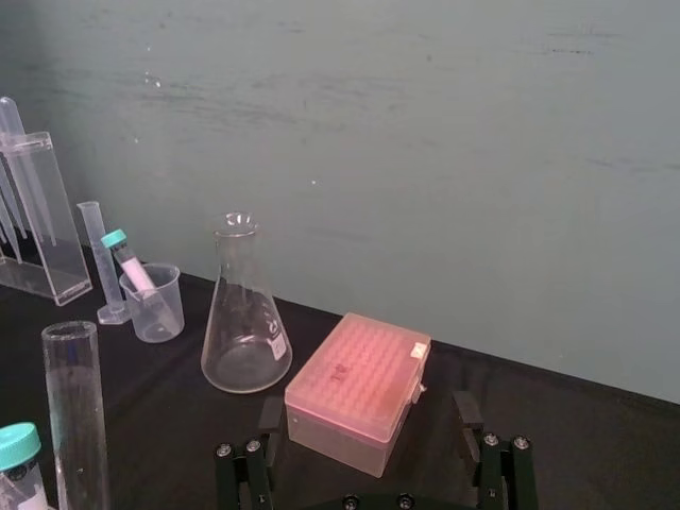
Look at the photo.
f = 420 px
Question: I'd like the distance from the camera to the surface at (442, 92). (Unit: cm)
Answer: That's 58.6 cm.

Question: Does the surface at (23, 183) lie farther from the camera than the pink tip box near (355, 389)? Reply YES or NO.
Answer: YES.

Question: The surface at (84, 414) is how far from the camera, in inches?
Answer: Depth: 8.4 in.

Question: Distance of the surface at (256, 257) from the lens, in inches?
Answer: Roughly 13.7 in.

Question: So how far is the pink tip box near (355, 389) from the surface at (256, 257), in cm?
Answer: Best guess: 13.3 cm.

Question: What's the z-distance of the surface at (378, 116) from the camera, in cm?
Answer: Around 63.2 cm.

